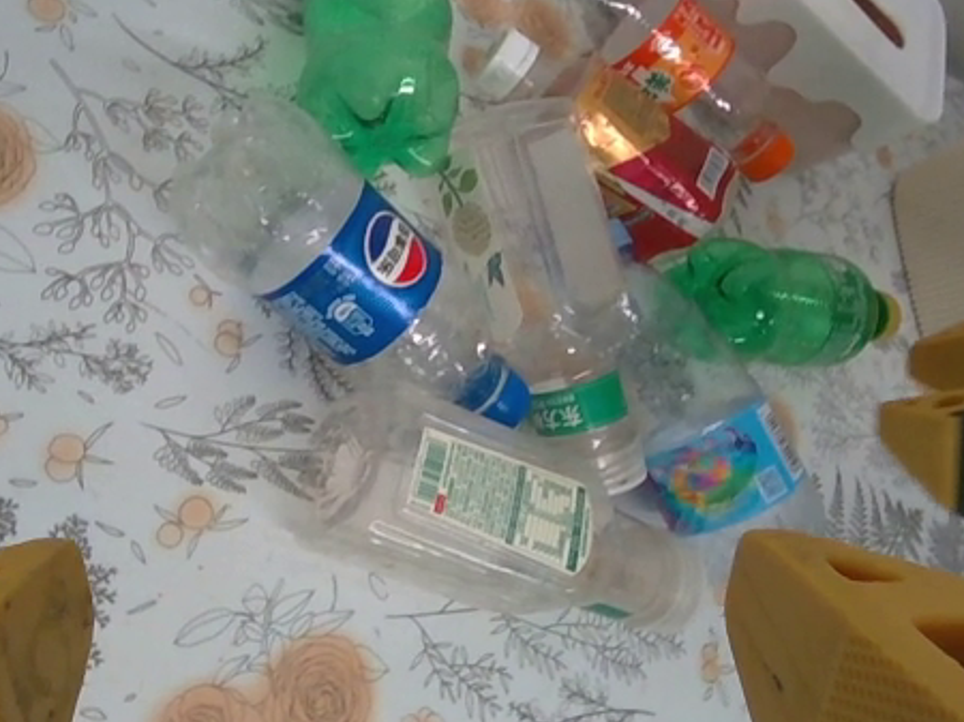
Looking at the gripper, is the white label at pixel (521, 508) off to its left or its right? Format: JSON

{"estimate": "right"}

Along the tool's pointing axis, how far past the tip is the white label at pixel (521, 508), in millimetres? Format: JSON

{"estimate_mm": 152}

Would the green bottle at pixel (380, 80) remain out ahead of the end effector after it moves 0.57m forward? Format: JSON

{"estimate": false}

